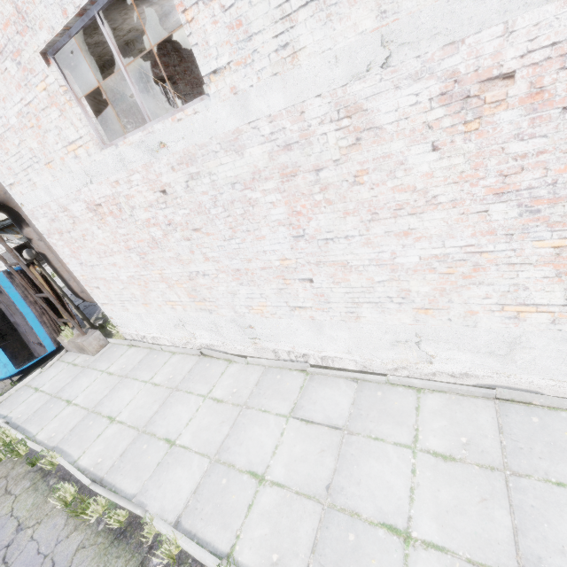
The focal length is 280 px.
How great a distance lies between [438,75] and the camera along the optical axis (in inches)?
99.8

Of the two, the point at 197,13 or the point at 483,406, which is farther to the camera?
the point at 483,406

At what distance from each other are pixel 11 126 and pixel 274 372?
22.8ft

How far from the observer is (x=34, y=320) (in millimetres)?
9172

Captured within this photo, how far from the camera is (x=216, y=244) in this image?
16.2ft

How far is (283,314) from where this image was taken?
527cm

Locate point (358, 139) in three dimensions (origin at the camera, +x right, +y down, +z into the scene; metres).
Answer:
(0.82, -1.57, 3.09)

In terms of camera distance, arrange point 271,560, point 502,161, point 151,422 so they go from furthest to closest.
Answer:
point 151,422
point 271,560
point 502,161

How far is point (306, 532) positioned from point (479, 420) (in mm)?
2755

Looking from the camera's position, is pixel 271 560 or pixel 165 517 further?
pixel 165 517

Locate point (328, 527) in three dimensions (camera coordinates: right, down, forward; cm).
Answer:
(55, 301, 350)

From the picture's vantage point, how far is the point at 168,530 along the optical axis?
3914mm

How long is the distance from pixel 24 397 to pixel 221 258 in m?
8.03

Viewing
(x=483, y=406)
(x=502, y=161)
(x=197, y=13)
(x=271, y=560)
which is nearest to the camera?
(x=502, y=161)

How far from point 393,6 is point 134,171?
13.7 ft

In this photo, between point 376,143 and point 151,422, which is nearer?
point 376,143

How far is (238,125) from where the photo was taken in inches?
140

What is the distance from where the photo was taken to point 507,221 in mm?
2959

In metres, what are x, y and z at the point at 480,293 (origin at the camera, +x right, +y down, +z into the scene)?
(2.45, 0.13, 3.52)

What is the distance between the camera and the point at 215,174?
4.10 m

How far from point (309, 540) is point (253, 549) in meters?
0.73

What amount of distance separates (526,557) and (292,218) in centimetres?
445

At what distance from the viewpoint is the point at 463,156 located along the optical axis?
2.79m
